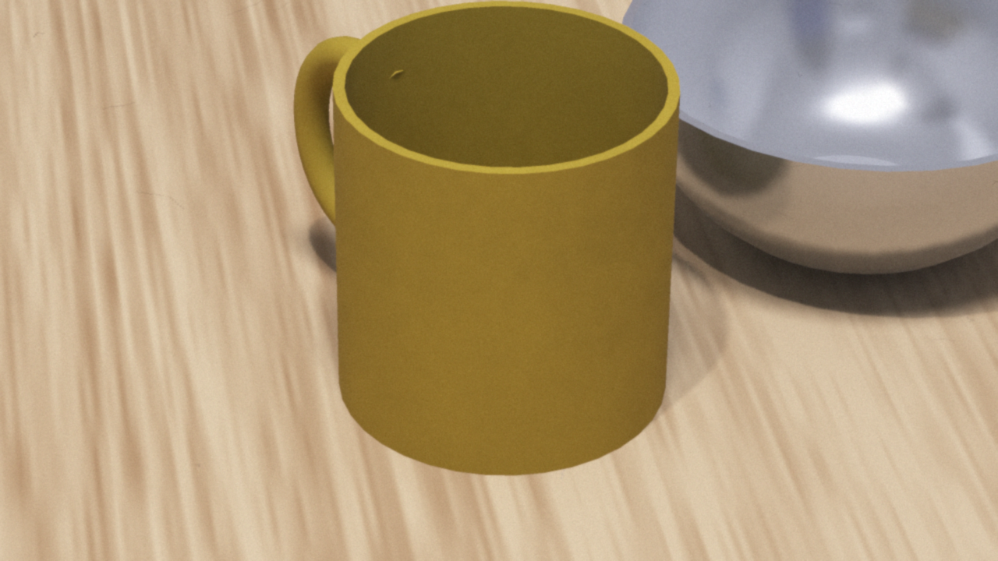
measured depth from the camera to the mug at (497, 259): 76.2 centimetres
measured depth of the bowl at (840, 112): 93.5 centimetres
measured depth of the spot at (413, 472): 79.9 centimetres
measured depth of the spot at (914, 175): 81.7 centimetres
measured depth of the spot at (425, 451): 80.0 centimetres
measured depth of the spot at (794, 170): 82.1 centimetres
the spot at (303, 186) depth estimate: 91.5 centimetres
